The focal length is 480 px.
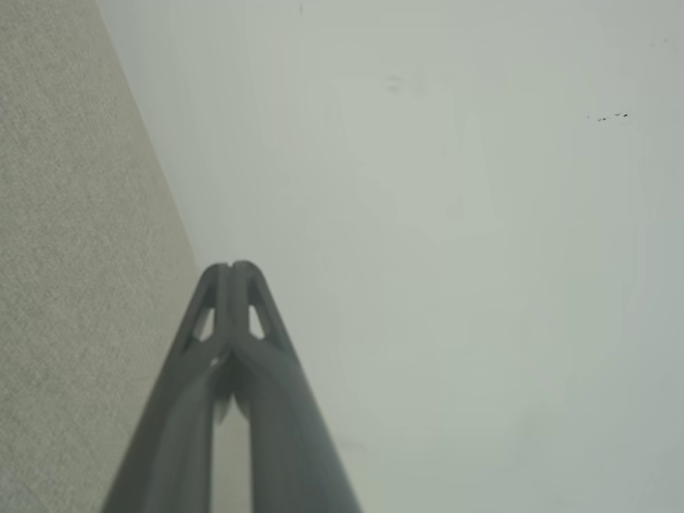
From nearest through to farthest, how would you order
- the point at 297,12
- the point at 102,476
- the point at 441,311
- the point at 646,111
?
1. the point at 102,476
2. the point at 297,12
3. the point at 646,111
4. the point at 441,311

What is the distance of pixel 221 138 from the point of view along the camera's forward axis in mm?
593

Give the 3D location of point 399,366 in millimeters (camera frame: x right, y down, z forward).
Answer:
(97, 192, 862)

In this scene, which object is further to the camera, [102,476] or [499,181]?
[499,181]

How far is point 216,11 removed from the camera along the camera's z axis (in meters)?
0.51

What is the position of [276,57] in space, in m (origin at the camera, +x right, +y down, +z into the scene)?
(-0.076, -0.235, 0.547)

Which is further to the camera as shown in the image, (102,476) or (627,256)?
(627,256)

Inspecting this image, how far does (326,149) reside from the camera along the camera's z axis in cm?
61.7

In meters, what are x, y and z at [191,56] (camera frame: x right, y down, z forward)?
(-0.176, -0.239, 0.534)

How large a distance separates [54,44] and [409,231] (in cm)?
53.3

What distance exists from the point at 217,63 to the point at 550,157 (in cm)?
43.7

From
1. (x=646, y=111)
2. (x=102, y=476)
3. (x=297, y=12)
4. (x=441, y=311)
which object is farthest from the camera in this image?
(x=441, y=311)

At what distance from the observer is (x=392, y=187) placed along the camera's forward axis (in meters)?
0.66

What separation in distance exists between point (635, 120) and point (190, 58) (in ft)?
1.79

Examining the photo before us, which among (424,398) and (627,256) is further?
(424,398)

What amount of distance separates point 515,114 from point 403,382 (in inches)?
19.35

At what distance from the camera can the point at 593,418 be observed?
0.91 metres

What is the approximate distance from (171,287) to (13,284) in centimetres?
16.9

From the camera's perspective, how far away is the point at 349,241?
0.70 meters

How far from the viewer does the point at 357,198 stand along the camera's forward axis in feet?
2.17

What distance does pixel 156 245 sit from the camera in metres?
0.33

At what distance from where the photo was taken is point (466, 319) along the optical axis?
2.644ft

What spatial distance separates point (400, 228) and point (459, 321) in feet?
0.69
